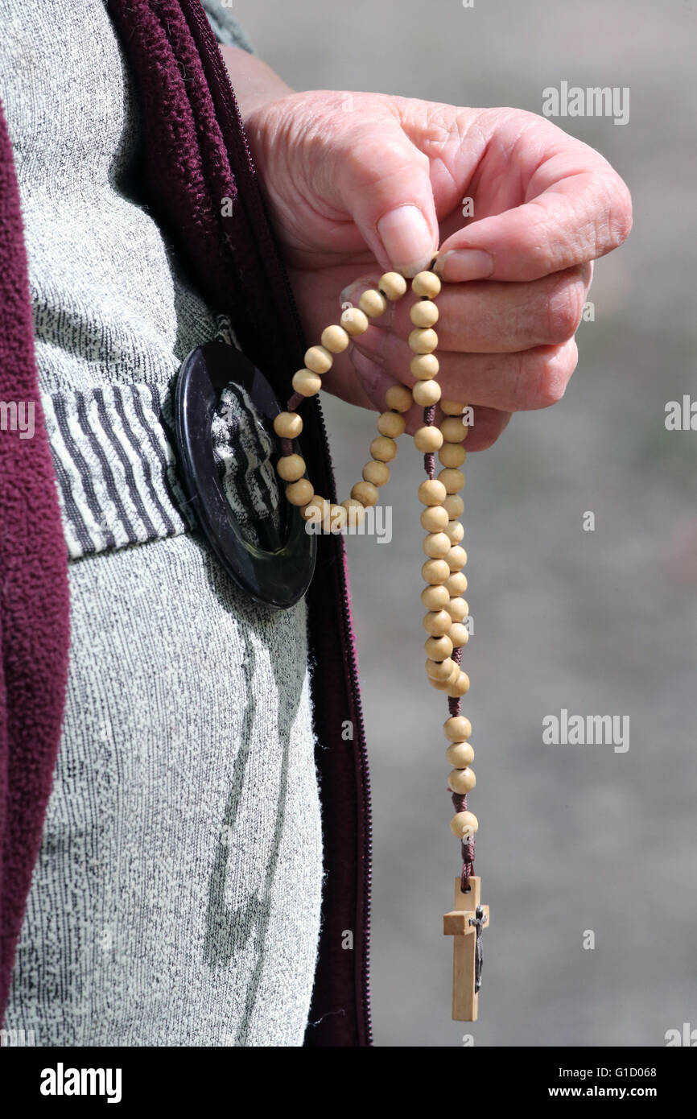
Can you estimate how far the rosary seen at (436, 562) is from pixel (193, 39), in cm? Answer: 15.2 cm
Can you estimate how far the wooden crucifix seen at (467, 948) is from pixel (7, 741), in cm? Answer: 17.6 cm
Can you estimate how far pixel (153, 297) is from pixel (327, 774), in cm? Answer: 14.4 cm
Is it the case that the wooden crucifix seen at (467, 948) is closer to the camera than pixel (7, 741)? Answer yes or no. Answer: no
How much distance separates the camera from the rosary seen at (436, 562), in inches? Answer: 17.5 in
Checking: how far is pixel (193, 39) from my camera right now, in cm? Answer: 41.7 cm
